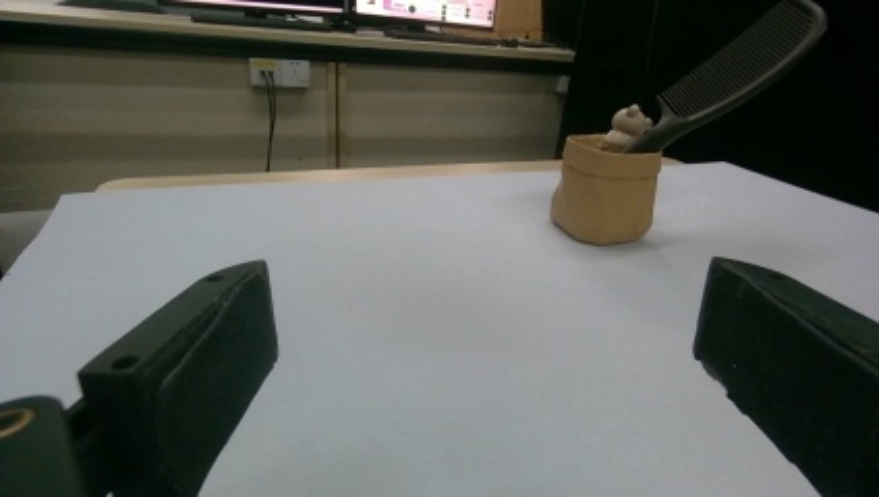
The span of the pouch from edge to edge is 8 centimeters.
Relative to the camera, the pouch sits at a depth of 35 centimeters.
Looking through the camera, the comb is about 32 centimeters away.
